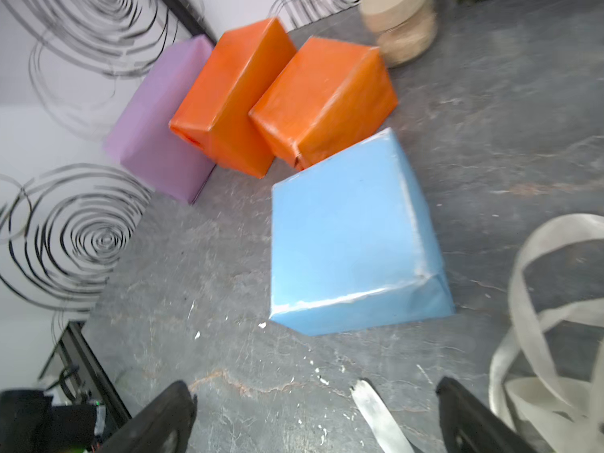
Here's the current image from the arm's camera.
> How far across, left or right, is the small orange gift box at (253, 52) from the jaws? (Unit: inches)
3.3 in to the left.
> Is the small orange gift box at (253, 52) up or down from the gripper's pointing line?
Up.
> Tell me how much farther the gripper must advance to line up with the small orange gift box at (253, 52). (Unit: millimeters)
359 mm.
